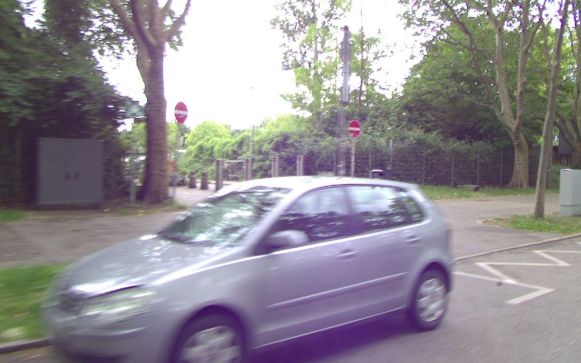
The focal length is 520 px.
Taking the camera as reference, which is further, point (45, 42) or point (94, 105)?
point (45, 42)

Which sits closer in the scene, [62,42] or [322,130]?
[62,42]

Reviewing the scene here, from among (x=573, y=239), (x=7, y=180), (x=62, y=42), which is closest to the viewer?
(x=573, y=239)

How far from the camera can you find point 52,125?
1325 centimetres

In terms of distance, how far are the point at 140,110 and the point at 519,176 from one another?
22.5 metres

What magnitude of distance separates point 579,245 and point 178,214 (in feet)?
26.7

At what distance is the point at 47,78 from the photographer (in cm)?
1271

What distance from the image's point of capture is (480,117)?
31.2m

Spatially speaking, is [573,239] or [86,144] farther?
[86,144]

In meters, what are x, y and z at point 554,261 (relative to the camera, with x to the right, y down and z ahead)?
(4.29, 1.25, 8.47)

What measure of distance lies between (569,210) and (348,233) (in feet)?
43.5

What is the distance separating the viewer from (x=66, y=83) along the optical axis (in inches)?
506

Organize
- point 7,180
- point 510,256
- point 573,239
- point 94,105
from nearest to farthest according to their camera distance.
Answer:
point 510,256 < point 573,239 < point 94,105 < point 7,180

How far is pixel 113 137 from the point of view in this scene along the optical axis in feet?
49.2

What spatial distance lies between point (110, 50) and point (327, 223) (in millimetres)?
25121

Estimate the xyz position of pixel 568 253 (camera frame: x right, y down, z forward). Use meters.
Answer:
(4.96, 1.23, 9.29)

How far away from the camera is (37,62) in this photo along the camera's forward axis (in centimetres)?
1430

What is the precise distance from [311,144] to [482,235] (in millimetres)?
15778

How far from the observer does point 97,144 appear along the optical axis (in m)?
13.6

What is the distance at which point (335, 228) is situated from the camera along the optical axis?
15.5 ft

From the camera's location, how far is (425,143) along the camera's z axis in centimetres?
2514

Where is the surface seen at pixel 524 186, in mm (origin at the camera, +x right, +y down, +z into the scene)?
(12232, 261, 27082)

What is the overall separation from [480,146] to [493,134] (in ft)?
20.1
